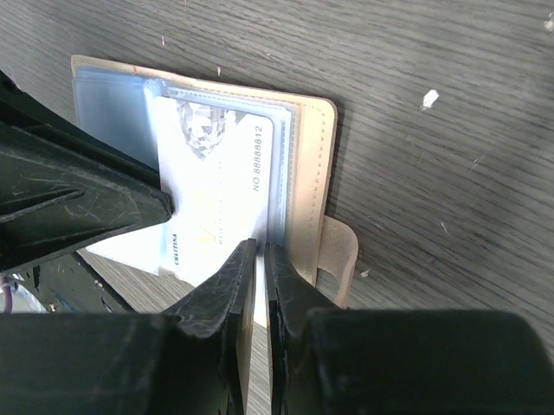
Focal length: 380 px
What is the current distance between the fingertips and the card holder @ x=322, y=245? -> approx. 1.1in
